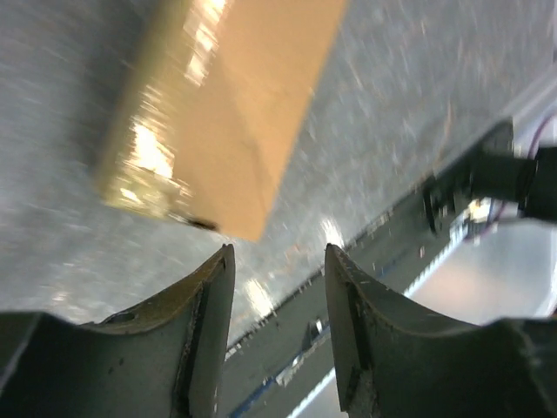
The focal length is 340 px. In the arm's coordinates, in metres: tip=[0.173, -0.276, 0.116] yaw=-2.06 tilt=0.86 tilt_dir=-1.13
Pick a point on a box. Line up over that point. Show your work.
Box: pixel (226, 105)
Spot straight below the gripper: (222, 226)
Offset right in the image ≈ 0.005 m
Offset up in the image ≈ 0.066 m
Image right, in the arm's axes = (cos(yaw), sin(yaw)) = (cos(-2.06), sin(-2.06)) = (-0.470, -0.883)
Image up, in the arm's axes = (-sin(yaw), cos(yaw)) = (0.883, -0.470)
Move = offset right × image right + offset up × image up = 0.005 × (-0.470, -0.883) + 0.066 × (0.883, -0.470) = (0.056, -0.035) m
Target = tip + move = (0.173, -0.276) + (0.056, -0.035) = (0.229, -0.311) m
Length of the move = √(0.056² + (-0.035)²) = 0.066 m
Lined up before moving (within 0.02 m)? 0.066 ≥ 0.02, so no
